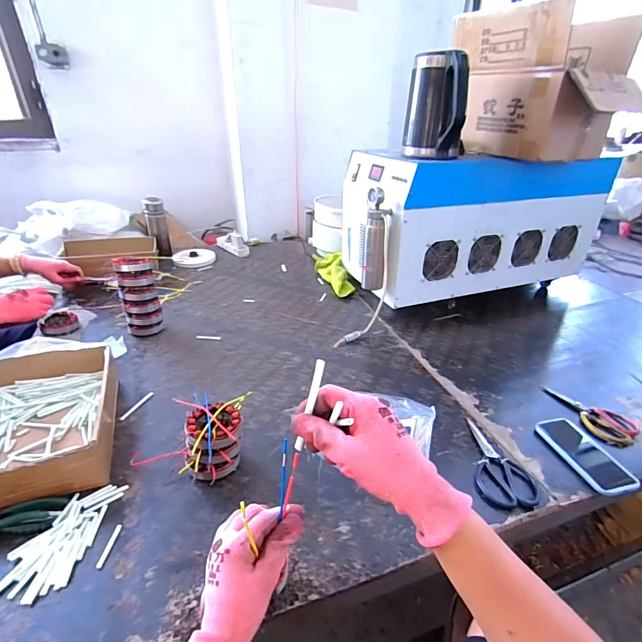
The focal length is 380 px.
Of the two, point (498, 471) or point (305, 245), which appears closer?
point (498, 471)

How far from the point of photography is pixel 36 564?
1.600ft

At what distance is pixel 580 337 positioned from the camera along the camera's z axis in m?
1.193

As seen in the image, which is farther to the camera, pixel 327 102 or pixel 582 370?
pixel 327 102

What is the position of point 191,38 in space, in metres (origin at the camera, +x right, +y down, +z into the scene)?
(-0.601, -1.315, 1.921)

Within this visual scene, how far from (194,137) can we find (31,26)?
0.707m

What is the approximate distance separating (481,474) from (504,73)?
963 mm

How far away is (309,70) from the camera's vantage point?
1.548 meters

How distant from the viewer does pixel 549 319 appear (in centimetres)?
116.2

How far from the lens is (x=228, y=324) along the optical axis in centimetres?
109.9

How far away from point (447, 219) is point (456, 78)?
12.17 inches

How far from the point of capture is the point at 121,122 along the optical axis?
1.929 metres

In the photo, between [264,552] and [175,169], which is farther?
[175,169]

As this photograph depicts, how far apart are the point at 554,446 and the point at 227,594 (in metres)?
0.627

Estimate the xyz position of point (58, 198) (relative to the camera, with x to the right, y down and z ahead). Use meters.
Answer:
(-1.240, -0.569, 1.904)

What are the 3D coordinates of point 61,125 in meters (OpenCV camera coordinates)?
(-1.127, -0.842, 1.779)

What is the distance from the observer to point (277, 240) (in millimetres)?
1800

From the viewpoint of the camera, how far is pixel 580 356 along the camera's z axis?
1007 mm

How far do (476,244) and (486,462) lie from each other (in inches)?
26.60

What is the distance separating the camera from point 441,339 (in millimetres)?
1031

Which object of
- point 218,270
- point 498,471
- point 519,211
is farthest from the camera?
point 218,270

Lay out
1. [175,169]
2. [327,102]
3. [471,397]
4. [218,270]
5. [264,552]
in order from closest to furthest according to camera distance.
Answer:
[264,552], [471,397], [218,270], [327,102], [175,169]

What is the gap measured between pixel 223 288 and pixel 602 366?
1136 mm
